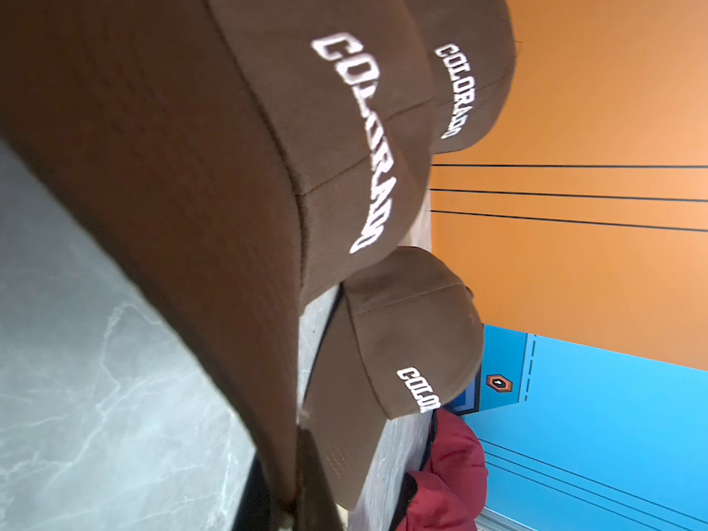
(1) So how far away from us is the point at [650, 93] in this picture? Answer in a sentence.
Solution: It's roughly 44.5 cm from the lens.
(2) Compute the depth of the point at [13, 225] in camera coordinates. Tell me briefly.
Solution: Looks like 9.4 cm.
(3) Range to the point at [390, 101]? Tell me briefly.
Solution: About 16.0 cm.
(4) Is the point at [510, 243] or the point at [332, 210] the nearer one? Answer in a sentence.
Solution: The point at [332, 210] sits closer.
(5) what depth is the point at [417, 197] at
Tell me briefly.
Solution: 19.2 cm, roughly.
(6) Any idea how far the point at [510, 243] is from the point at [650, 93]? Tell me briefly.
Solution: 22.4 cm
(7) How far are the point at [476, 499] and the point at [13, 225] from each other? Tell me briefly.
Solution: approx 84.5 cm
